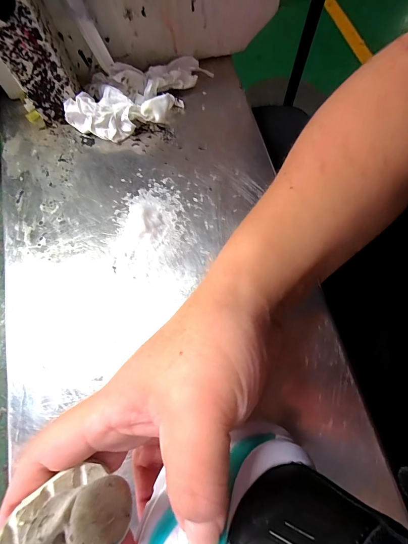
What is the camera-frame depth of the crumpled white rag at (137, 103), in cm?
26.2
